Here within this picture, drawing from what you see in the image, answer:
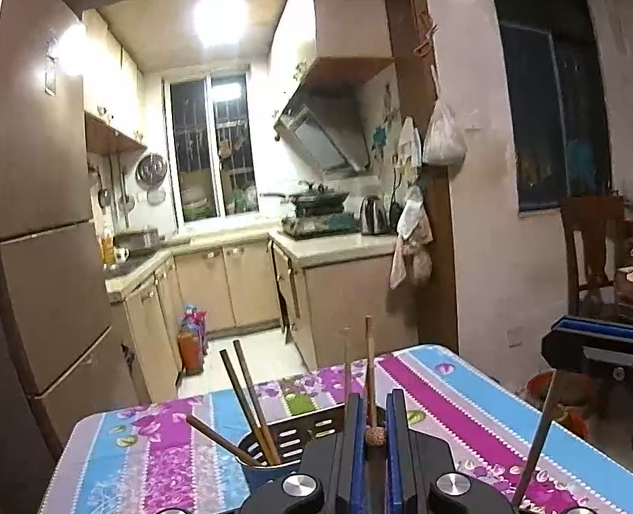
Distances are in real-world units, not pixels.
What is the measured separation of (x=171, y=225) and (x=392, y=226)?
2.106m

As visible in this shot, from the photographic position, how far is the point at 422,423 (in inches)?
22.37

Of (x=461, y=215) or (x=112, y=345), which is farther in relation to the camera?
(x=461, y=215)

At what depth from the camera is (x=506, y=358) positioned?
1742 millimetres

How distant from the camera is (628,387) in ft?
0.372

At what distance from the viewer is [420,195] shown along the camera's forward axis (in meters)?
1.647

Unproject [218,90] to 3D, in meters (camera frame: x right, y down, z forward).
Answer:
(-0.907, -1.494, 3.471)

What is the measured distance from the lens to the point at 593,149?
185.1 centimetres

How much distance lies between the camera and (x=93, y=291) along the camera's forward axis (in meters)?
1.142

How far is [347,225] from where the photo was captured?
2348 mm

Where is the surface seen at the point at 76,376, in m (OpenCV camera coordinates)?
(-0.633, 0.288, 0.921)

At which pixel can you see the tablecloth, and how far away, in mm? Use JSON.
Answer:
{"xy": [158, 462], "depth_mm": 541}

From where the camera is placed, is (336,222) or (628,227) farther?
(336,222)

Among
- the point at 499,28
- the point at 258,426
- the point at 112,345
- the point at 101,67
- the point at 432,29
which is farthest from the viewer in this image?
the point at 101,67

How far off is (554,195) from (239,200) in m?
2.655

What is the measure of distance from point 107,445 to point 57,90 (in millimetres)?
950

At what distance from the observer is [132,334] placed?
169.3cm

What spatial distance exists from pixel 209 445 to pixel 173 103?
3.433 m

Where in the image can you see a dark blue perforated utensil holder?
(300, 442)
